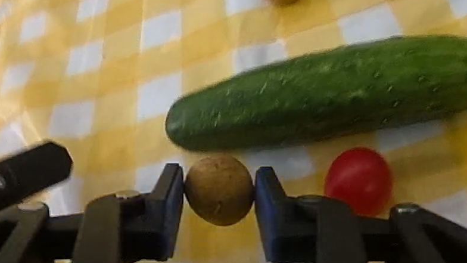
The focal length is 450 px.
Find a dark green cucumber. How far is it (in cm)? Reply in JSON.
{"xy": [404, 80], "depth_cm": 16.6}
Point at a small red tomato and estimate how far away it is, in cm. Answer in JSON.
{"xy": [357, 176], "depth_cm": 16.2}
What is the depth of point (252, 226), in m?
0.187
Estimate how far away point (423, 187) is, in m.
0.168
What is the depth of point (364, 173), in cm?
16.2
